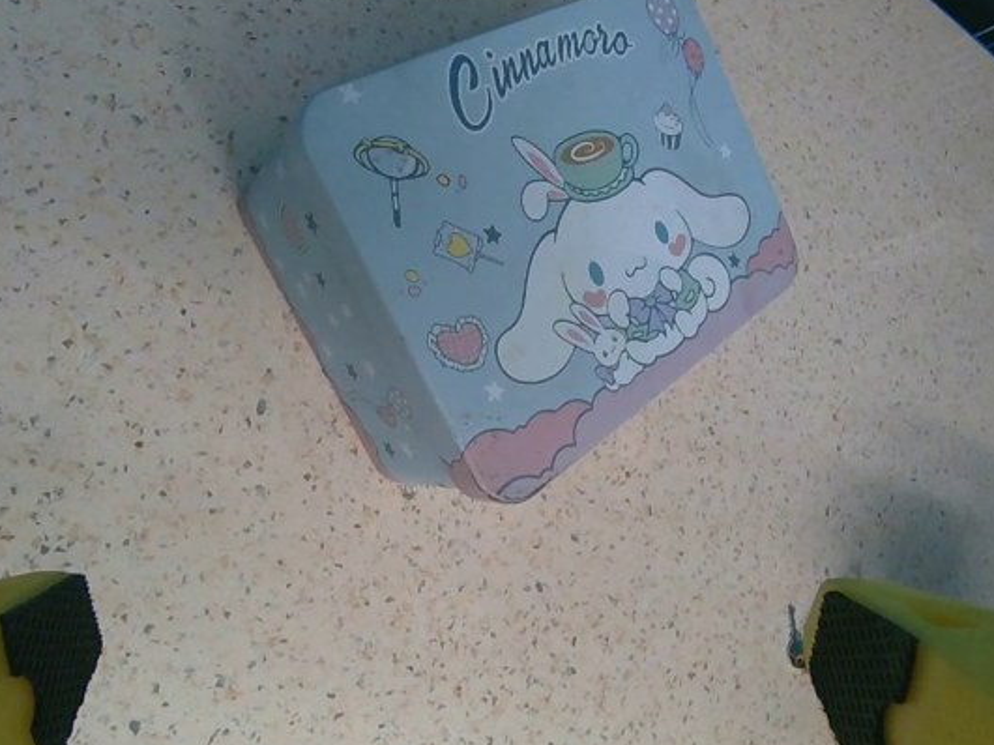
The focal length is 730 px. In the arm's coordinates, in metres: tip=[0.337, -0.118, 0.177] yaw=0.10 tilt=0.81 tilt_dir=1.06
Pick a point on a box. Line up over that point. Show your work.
Box: at (530, 272)
Going straight down, the gripper lands at: (185, 523)
Offset right in the image ≈ 0.082 m
Offset up in the image ≈ 0.077 m
Image right, in the arm's axes = (cos(yaw), sin(yaw)) = (cos(0.10), sin(0.10)) = (0.995, 0.100)
Image up, in the arm's axes = (-sin(yaw), cos(yaw)) = (-0.100, 0.995)
Move = offset right × image right + offset up × image up = 0.082 × (0.995, 0.100) + 0.077 × (-0.100, 0.995) = (0.074, 0.085) m
Target = tip + move = (0.337, -0.118) + (0.074, 0.085) = (0.411, -0.033) m
Distance to move = √(0.074² + 0.085²) = 0.113 m
Lined up before the move (within 0.02 m)? 0.113 ≥ 0.02, so no
